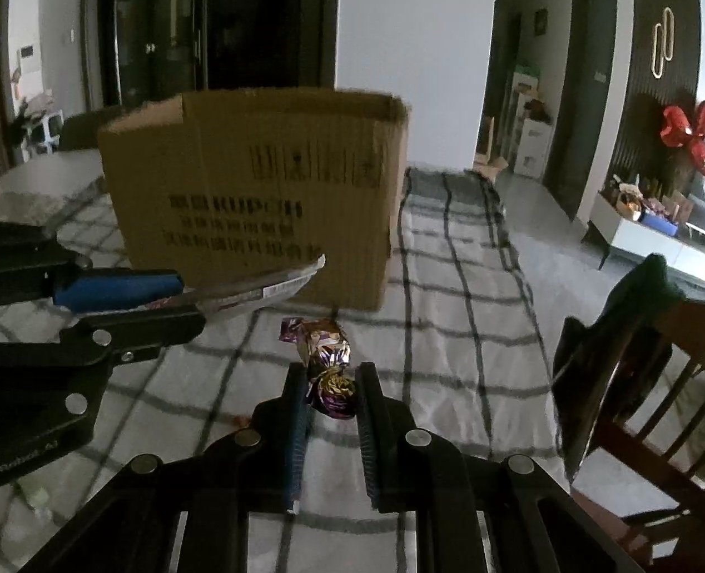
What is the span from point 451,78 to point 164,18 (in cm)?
145.9

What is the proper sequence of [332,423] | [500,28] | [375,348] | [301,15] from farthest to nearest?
[500,28] → [301,15] → [375,348] → [332,423]

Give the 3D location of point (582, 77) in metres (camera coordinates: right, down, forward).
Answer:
(2.046, -1.790, 2.071)

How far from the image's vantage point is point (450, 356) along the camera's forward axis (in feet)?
0.794

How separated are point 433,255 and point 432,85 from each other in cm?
109.8

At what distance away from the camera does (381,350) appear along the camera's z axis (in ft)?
0.801

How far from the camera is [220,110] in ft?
1.002

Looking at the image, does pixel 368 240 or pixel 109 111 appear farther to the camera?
pixel 109 111

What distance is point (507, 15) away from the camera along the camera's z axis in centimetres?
275.4

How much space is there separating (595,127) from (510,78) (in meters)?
1.604

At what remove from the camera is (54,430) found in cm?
5.4

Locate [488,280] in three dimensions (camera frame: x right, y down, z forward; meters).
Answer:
(0.134, -0.006, 0.319)

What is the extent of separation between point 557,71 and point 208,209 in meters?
3.700

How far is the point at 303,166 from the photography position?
0.200 meters

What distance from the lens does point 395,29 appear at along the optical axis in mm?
1020

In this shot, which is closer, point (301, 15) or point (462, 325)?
point (462, 325)

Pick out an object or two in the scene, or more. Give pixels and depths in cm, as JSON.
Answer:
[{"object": "checked tablecloth", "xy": [465, 342], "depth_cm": 25.4}]

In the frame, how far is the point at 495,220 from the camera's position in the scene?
1.389 feet
